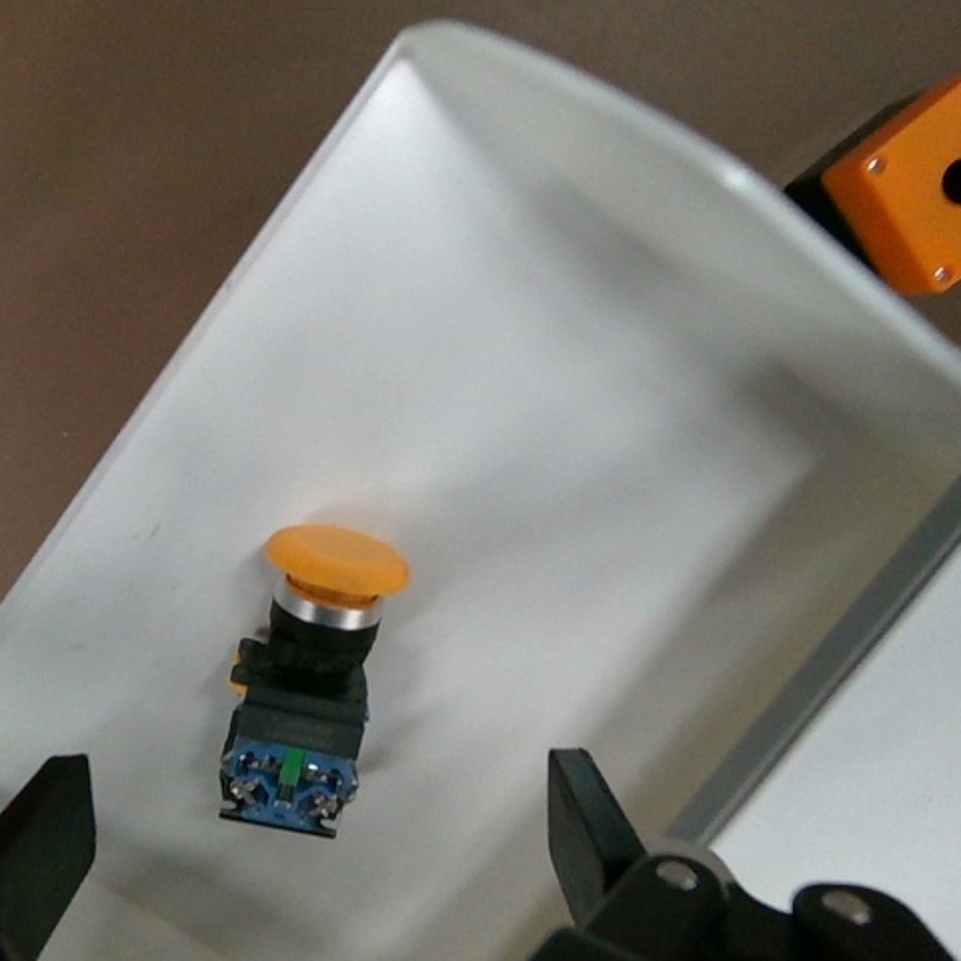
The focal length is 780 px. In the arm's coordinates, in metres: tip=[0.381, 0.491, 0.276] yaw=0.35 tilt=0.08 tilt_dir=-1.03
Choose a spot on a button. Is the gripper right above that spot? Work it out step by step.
Button: pixel (311, 671)
Spot straight below the gripper: (327, 684)
Error right in the picture ≈ -0.004 m
Error up in the picture ≈ 0.003 m
Picture right, in the arm's axes = (cos(yaw), sin(yaw)) = (cos(0.35), sin(0.35)) = (0.939, 0.343)
Picture up, in the arm's axes = (-sin(yaw), cos(yaw)) = (-0.343, 0.939)
Move = error right × picture right + error up × picture up = -0.004 × (0.939, 0.343) + 0.003 × (-0.343, 0.939) = (-0.005, 0.001) m
Goal = tip + move = (0.381, 0.491) + (-0.005, 0.001) = (0.376, 0.492) m
Distance to move = √((-0.005)² + 0.001²) = 0.005 m
Lined up (within 0.02 m)? 0.005 < 0.02, so yes
